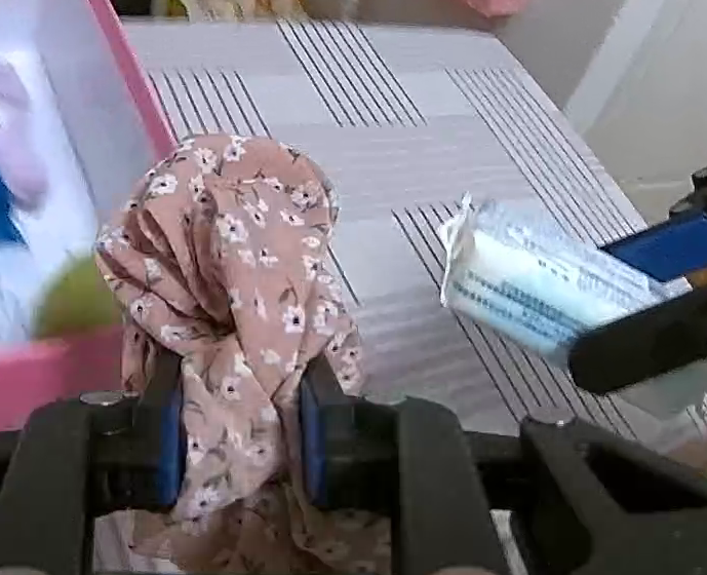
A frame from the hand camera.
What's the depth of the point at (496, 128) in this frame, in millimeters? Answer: 568 mm
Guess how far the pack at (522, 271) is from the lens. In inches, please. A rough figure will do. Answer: 8 in
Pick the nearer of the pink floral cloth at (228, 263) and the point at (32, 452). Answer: the point at (32, 452)
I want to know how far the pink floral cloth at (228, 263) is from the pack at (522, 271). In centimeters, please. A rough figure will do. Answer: 9 cm
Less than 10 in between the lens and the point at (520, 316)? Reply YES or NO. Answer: YES
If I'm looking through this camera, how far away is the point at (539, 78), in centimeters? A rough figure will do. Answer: 112 cm
